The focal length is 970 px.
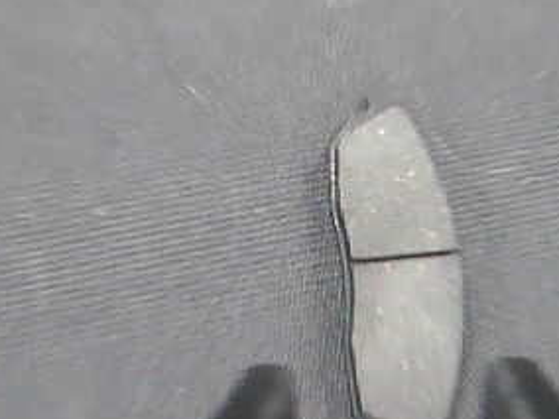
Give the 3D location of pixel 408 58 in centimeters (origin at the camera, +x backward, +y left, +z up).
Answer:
(-32.5, -4.4, 5.2)

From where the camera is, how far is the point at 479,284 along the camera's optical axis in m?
0.301

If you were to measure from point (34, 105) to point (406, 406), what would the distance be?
14.9cm

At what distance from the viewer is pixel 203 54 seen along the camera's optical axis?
1.062ft

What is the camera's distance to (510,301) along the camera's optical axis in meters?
0.299

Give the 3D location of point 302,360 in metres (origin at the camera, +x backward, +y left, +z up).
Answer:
(-0.292, -0.007, -0.045)

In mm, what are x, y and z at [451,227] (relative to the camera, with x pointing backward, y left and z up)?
(-293, -53, -6)

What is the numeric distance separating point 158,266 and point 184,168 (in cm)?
3.3

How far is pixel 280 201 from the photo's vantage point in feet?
1.010

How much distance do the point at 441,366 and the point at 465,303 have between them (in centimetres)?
2.7

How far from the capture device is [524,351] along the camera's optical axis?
294 mm

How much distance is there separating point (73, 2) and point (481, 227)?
15.3 centimetres

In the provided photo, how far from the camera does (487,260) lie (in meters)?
0.303

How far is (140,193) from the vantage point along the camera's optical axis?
1.009 ft

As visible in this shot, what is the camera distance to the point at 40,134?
31.3 cm

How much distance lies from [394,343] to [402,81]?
92 millimetres

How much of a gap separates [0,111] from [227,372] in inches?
4.30

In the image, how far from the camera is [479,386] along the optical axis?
0.956 ft
